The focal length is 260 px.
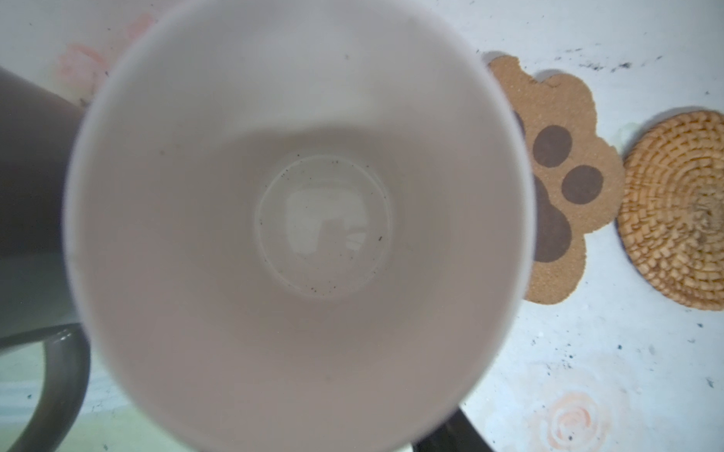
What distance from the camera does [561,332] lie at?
0.154 meters

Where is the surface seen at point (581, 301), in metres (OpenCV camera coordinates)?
(0.123, 0.040, 0.156)

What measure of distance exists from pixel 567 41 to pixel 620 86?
4.0 cm

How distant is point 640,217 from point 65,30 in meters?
0.330

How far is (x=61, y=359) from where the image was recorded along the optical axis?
3.46 inches

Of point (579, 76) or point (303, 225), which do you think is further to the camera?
point (579, 76)

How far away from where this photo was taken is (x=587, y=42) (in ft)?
0.525

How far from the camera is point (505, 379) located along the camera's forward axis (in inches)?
5.88

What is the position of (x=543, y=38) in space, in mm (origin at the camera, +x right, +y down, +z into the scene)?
(107, -104, 157)

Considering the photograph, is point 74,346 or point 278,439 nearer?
point 278,439

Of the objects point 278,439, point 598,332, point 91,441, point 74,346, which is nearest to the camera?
point 278,439

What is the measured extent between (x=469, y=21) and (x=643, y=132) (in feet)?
0.393

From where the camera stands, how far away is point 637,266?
0.512 ft

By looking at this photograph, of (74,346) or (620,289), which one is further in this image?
(620,289)

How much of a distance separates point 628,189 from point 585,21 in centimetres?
9.7

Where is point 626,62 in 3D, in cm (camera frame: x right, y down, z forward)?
(15.8, -9.2, 16.2)

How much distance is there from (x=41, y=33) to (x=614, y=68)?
0.322 m

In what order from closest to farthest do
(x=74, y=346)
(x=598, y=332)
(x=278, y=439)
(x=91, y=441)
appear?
1. (x=278, y=439)
2. (x=74, y=346)
3. (x=91, y=441)
4. (x=598, y=332)

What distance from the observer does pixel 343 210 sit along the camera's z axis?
0.130 metres

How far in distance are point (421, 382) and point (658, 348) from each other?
19.1 cm

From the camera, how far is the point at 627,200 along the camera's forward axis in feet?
0.510

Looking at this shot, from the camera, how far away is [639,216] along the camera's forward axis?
0.512ft

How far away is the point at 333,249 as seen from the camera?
13.0cm
